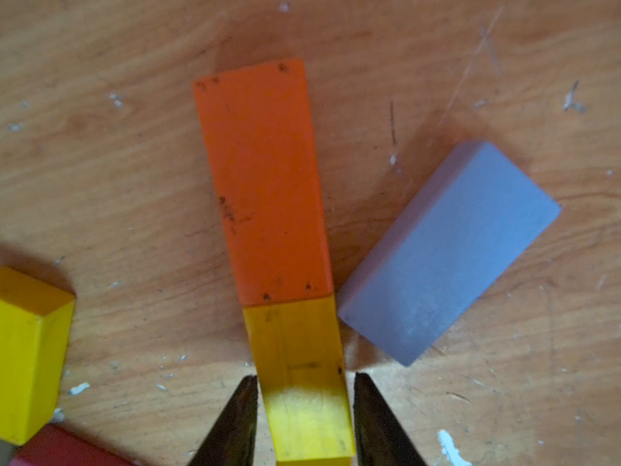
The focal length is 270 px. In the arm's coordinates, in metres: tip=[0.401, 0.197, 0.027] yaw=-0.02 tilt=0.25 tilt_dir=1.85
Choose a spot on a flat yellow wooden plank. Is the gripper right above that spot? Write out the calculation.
Flat yellow wooden plank: pixel (297, 347)
Where the gripper would land: (309, 390)
Offset right in the image ≈ -0.003 m
Offset up in the image ≈ 0.019 m
Image right, in the arm's axes = (cos(yaw), sin(yaw)) = (cos(-0.02), sin(-0.02)) = (1.000, -0.020)
Image up, in the arm's axes = (-sin(yaw), cos(yaw)) = (0.020, 1.000)
Move = offset right × image right + offset up × image up = -0.003 × (1.000, -0.020) + 0.019 × (0.020, 1.000) = (-0.003, 0.019) m
New position = tip + move = (0.401, 0.197) + (-0.003, 0.019) = (0.398, 0.216) m
Distance to move = √((-0.003)² + 0.019²) = 0.019 m
Lined up (within 0.02 m)? 0.019 < 0.02, so yes
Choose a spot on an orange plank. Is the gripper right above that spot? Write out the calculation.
Orange plank: pixel (263, 180)
Where the gripper would land: (309, 390)
Offset right in the image ≈ -0.012 m
Offset up in the image ≈ 0.068 m
Image right, in the arm's axes = (cos(yaw), sin(yaw)) = (cos(-0.02), sin(-0.02)) = (1.000, -0.020)
Image up, in the arm's axes = (-sin(yaw), cos(yaw)) = (0.020, 1.000)
Move = offset right × image right + offset up × image up = -0.012 × (1.000, -0.020) + 0.068 × (0.020, 1.000) = (-0.011, 0.068) m
New position = tip + move = (0.401, 0.197) + (-0.011, 0.068) = (0.390, 0.265) m
Distance to move = √((-0.011)² + 0.068²) = 0.069 m
Lined up (within 0.02 m)? 0.069 ≥ 0.02, so no
